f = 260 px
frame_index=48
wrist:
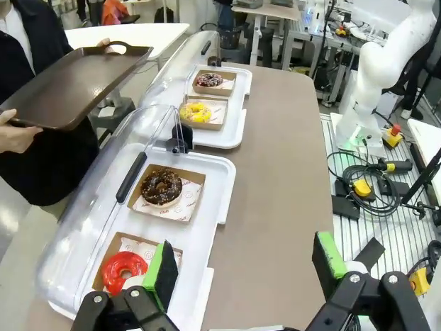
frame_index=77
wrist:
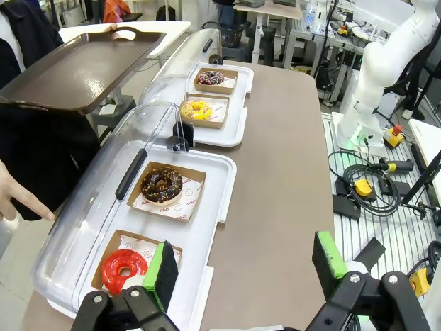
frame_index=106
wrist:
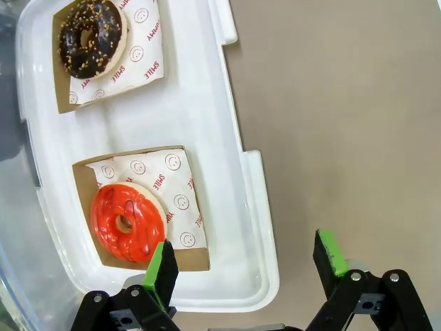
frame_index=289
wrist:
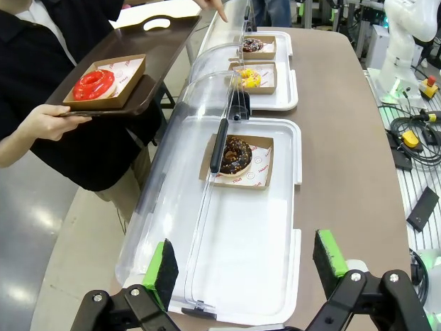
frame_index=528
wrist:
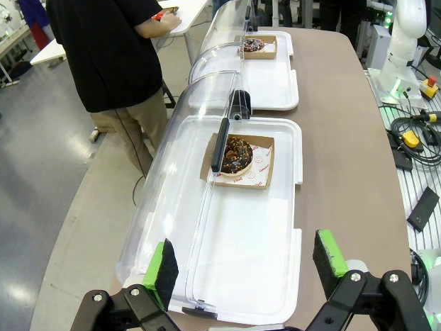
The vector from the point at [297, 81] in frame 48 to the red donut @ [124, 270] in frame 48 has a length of 907 mm.
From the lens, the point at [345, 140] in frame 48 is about 948 mm away.
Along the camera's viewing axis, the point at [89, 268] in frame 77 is 432 mm out.
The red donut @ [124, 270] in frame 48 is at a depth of 423 mm.
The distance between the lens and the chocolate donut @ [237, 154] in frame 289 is 551 mm.
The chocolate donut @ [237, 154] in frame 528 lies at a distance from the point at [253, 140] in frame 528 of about 60 mm.
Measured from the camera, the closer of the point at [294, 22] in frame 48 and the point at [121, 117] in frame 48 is the point at [121, 117] in frame 48.
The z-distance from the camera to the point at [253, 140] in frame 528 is 581 mm.
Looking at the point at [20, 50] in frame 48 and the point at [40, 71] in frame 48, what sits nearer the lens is the point at [20, 50] in frame 48.
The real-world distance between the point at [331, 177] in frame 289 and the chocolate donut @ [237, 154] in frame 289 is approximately 215 mm.
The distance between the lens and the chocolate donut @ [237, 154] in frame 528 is 552 mm.
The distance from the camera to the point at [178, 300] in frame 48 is 415 mm.
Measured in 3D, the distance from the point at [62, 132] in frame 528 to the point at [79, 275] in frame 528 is 1400 mm.
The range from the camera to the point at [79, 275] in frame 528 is 1317 mm.
